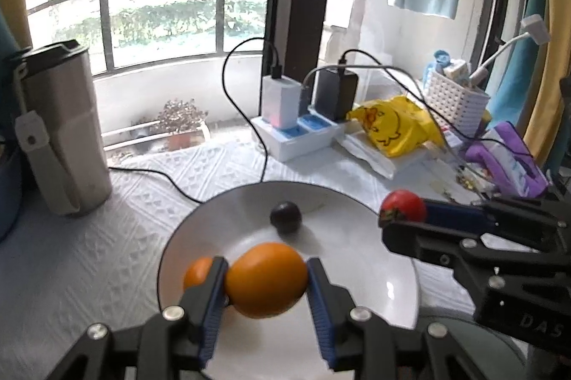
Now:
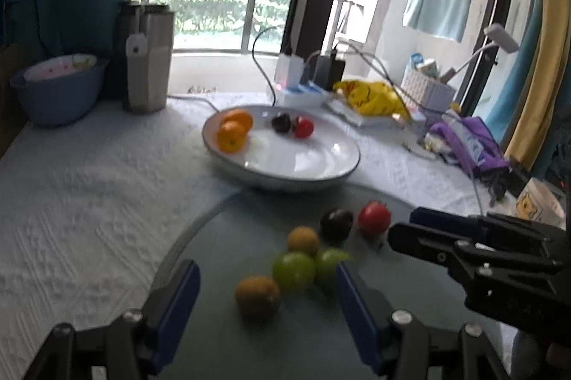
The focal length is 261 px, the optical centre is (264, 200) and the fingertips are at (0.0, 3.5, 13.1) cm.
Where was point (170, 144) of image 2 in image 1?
[119, 287]
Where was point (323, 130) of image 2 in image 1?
[347, 218]
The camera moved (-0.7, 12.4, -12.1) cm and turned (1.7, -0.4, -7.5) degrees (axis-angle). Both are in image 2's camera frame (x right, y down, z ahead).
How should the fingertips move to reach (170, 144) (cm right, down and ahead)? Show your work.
Same point in image 1: (119, 287)
Lens distortion: too large to triangulate
Depth ≈ 29.2 cm
Right of the camera ≈ -11.2 cm
Down from the camera ≈ -6.7 cm
Offset = (right, down, depth) − fingertips = (-11.2, -6.7, 29.2) − (0.0, 3.5, 13.1) = (-11.2, -10.2, 16.1) cm
Would closing now pinch that exact spot? no
